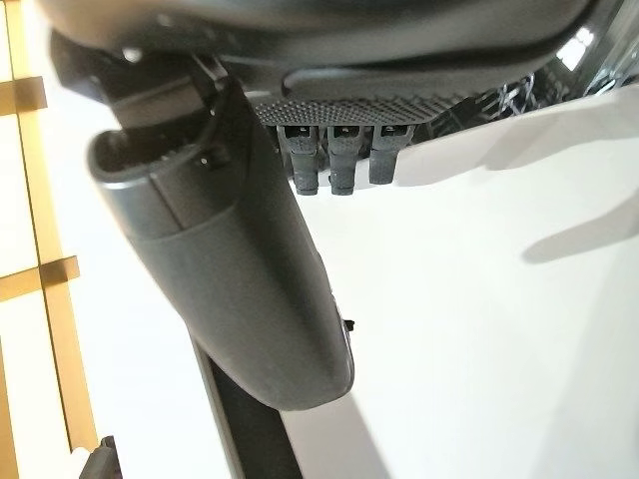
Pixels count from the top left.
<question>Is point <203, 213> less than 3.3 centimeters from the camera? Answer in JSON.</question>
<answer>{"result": false}</answer>
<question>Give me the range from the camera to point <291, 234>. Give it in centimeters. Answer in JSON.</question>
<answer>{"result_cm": 6.4}</answer>
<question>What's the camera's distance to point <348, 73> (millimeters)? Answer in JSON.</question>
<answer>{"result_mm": 55}</answer>
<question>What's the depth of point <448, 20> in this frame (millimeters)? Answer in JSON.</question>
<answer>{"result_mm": 44}</answer>
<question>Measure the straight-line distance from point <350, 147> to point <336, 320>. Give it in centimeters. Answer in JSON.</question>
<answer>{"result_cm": 9.3}</answer>
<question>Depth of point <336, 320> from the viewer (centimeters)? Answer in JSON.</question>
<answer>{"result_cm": 8.2}</answer>
